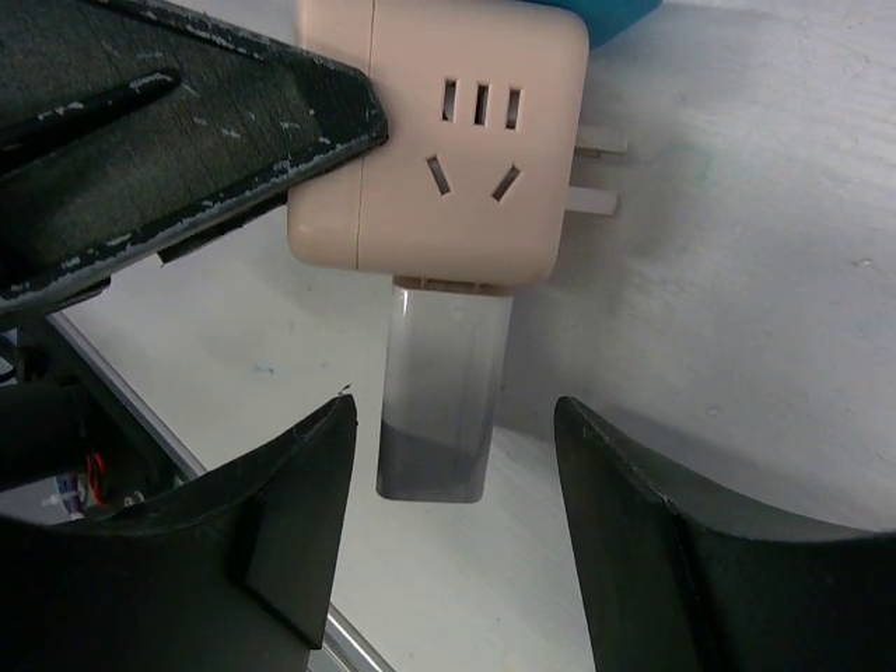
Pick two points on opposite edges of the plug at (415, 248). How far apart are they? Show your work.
True span ~ 5.5 cm
Endpoints: (290, 243), (555, 254)
Span in pixels = sqrt((555 - 290)**2 + (254 - 243)**2) = 265 px
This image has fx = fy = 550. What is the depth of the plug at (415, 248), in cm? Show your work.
Distance = focal length * true span / span in pixels = 550 * 5.5 / 265 = 11.4 cm
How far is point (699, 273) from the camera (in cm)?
14.0
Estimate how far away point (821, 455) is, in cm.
13.1
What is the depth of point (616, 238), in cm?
15.1
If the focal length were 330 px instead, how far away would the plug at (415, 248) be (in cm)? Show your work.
Distance = focal length * true span / span in pixels = 330 * 5.5 / 265 = 6.8 cm
